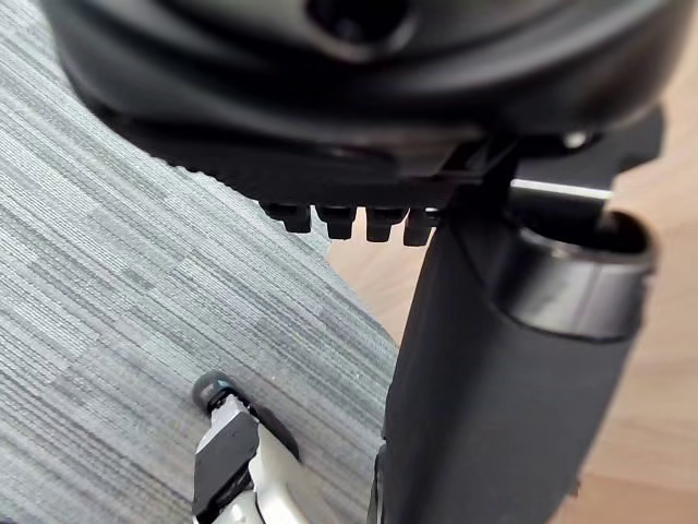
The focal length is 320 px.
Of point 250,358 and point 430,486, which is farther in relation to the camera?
point 250,358

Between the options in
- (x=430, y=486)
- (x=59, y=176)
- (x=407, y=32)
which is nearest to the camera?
(x=407, y=32)

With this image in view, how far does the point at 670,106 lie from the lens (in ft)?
0.471

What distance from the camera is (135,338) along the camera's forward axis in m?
0.479

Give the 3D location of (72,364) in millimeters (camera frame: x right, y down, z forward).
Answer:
(-405, 118, 447)

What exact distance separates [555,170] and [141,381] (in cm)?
57.0

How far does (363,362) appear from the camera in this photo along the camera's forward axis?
578 mm

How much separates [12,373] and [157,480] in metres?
0.240

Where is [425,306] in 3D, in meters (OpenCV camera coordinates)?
(0.013, 0.006, 0.069)

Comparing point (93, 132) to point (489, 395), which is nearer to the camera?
point (489, 395)

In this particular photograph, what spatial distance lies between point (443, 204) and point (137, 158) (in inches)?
25.66

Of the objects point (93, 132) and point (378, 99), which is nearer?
point (378, 99)

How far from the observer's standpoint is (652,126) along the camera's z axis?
4.3cm

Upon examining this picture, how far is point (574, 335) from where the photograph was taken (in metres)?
0.042

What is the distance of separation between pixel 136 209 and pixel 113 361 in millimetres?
241

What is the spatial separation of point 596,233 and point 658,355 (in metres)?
0.248

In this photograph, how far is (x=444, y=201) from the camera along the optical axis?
64mm

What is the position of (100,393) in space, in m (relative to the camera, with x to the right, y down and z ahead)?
(-0.365, 0.159, 0.449)

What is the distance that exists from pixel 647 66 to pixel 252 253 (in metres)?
0.577

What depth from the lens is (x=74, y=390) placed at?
44.0 centimetres

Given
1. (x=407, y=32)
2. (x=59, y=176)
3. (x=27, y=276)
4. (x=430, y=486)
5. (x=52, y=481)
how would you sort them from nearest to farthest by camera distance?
(x=407, y=32) < (x=430, y=486) < (x=52, y=481) < (x=27, y=276) < (x=59, y=176)

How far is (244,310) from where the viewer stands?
0.539 metres

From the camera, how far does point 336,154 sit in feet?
0.160
